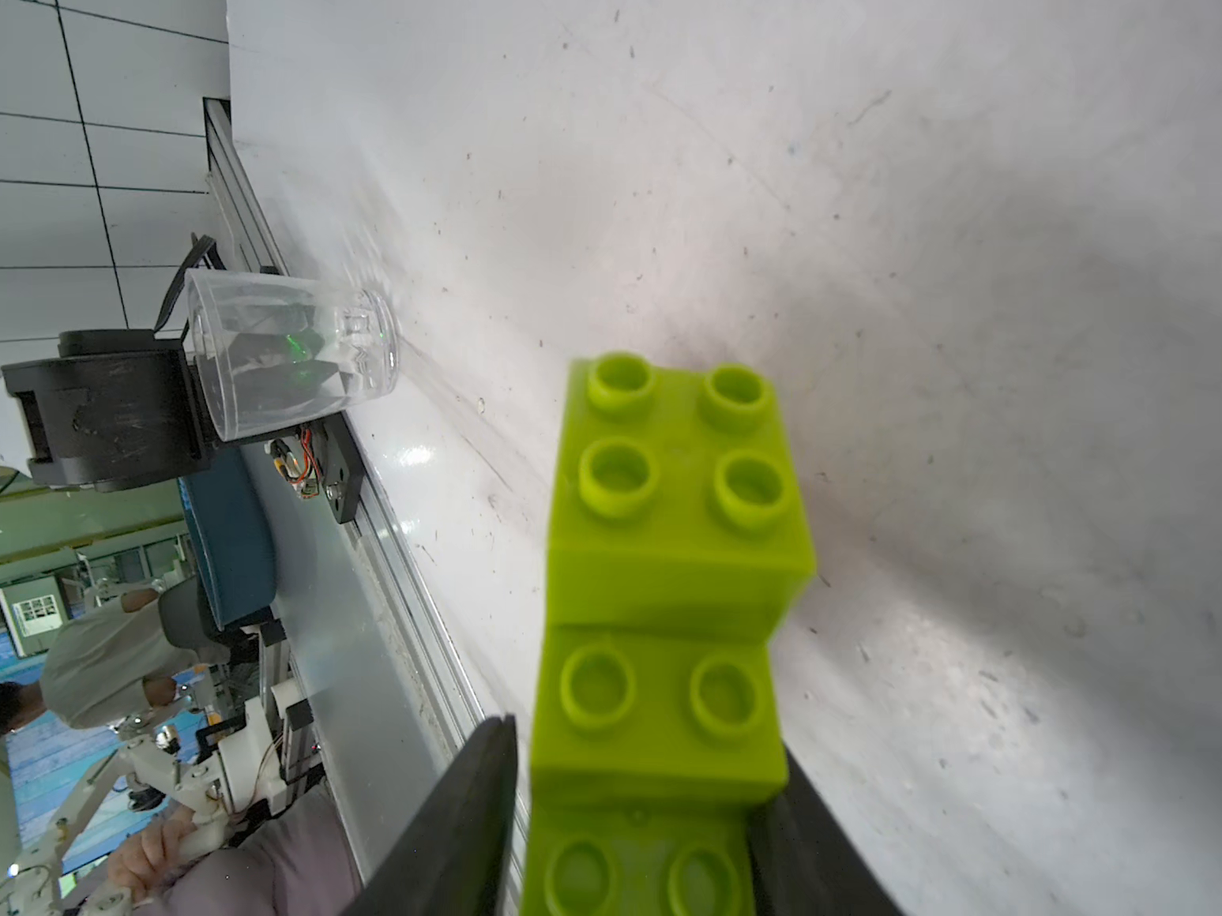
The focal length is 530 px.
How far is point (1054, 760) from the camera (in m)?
0.094
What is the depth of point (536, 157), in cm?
16.6
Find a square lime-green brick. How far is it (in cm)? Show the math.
Pixel: (631, 861)
Endpoints: (525, 858), (748, 858)
Size in pixels = 748 - 525 = 223 px
True size: about 2.9 cm
Distance from the camera = focal length * true size / size in pixels = 530 * 2.9 / 223 = 6.9 cm
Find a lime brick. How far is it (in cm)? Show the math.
Pixel: (657, 726)
Endpoints: (535, 714), (777, 723)
Size in pixels = sqrt((777 - 535)^2 + (723 - 714)^2) = 242 px
True size: about 3.1 cm
Distance from the camera = focal length * true size / size in pixels = 530 * 3.1 / 242 = 6.8 cm
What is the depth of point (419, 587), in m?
0.315
